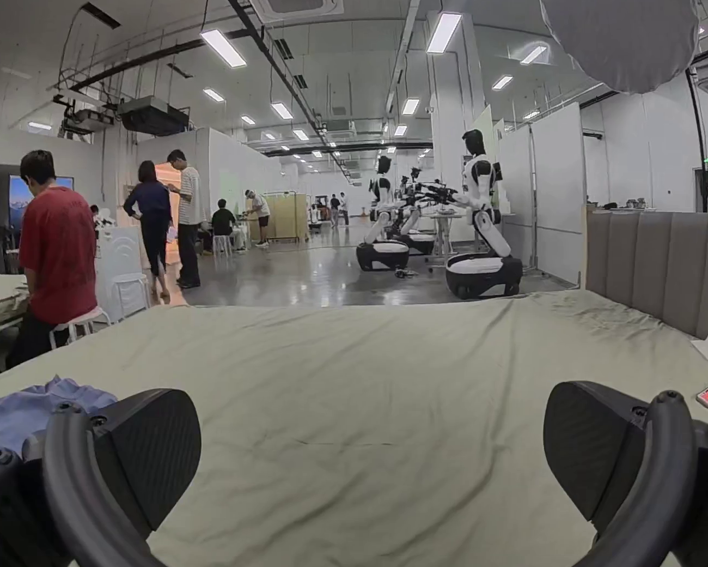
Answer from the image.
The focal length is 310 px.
real distance point (181, 285) to point (334, 2) - 3.93 meters
point (439, 385) range from camera - 0.63 meters
distance camera to point (461, 29) - 5.03 meters
point (454, 106) vs point (334, 2) depth delta - 3.08 meters
point (181, 285) camera depth - 3.65 meters
which farther point (398, 125) or point (285, 18) - Point (398, 125)
